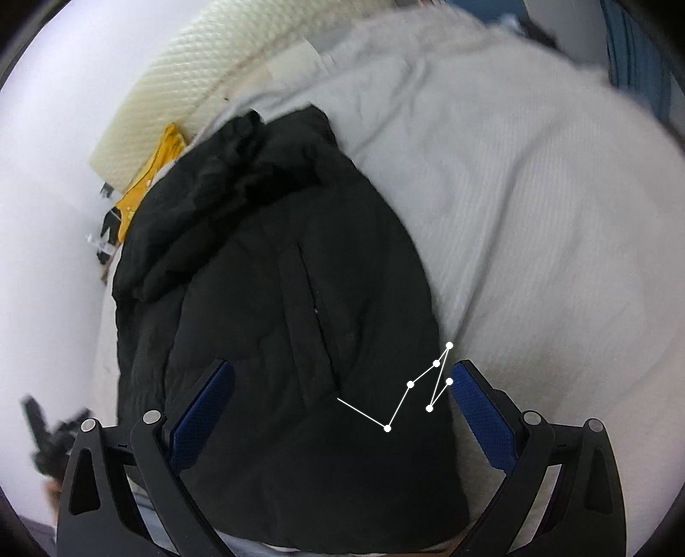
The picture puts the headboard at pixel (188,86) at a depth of 78 cm.
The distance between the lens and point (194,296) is 27 cm.
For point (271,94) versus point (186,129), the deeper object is point (186,129).
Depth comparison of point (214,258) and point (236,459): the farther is point (214,258).
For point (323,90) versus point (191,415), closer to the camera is point (191,415).
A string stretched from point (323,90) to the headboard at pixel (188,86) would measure 88 cm.
